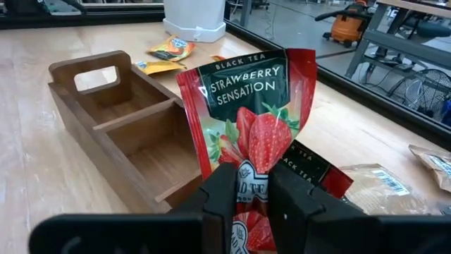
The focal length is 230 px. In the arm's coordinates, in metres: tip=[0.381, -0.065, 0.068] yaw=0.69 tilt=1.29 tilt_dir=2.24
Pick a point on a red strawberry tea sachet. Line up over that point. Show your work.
Red strawberry tea sachet: pixel (251, 134)
Spot straight below the gripper: (248, 166)
Offset right in the picture ≈ -0.002 m
Offset up in the picture ≈ -0.001 m
Picture right, in the arm's axes = (cos(yaw), sin(yaw)) = (cos(0.69), sin(0.69)) = (0.771, 0.637)
Picture up, in the arm's axes = (-sin(yaw), cos(yaw)) = (-0.637, 0.771)
Move = offset right * picture right + offset up * picture up = -0.002 * (0.771, 0.637) + (-0.001) * (-0.637, 0.771) = (-0.001, -0.002) m
Goal = tip + move = (0.381, -0.065) + (-0.001, -0.002) = (0.380, -0.067) m
Length of the move = sqrt((-0.001)^2 + (-0.002)^2) = 0.002 m
Already lined up (within 0.02 m)? 0.002 < 0.02, so yes
